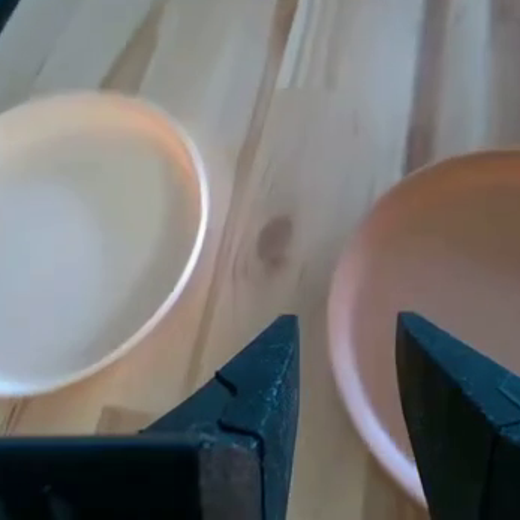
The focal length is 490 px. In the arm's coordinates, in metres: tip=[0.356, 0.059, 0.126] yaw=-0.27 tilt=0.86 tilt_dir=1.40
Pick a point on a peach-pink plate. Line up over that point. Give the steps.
Peach-pink plate: pixel (514, 243)
Going straight down, the gripper lands at: (359, 422)
Gap right in the image ≈ 0.086 m
Gap up in the image ≈ 0.089 m
Image right, in the arm's axes = (cos(yaw), sin(yaw)) = (cos(-0.27), sin(-0.27)) = (0.964, -0.267)
Image up, in the arm's axes = (-sin(yaw), cos(yaw)) = (0.267, 0.964)
Move = gap right × image right + gap up × image up = 0.086 × (0.964, -0.267) + 0.089 × (0.267, 0.964) = (0.107, 0.063) m
Target = tip + move = (0.356, 0.059) + (0.107, 0.063) = (0.463, 0.122) m
Length of the move = √(0.107² + 0.063²) = 0.124 m
Lined up already (within 0.02 m)? 0.124 ≥ 0.02, so no
